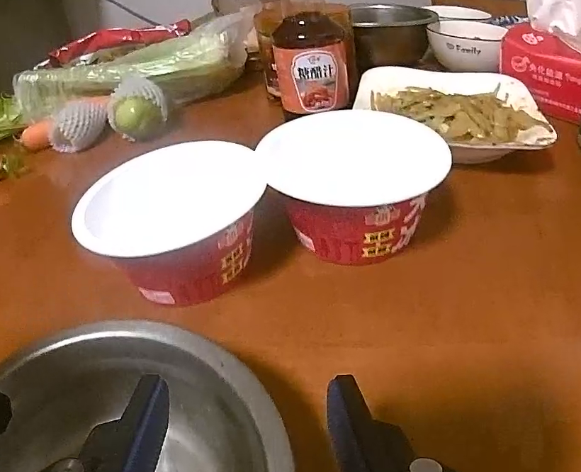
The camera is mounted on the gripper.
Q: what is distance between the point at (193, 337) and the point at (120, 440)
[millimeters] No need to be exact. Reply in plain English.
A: Just about 77 millimeters.
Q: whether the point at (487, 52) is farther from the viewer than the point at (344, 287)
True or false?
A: true
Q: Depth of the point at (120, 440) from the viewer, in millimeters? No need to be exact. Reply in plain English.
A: Estimated at 81 millimeters.
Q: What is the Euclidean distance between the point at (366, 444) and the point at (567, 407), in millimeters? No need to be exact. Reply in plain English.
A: Roughly 134 millimeters in a straight line.
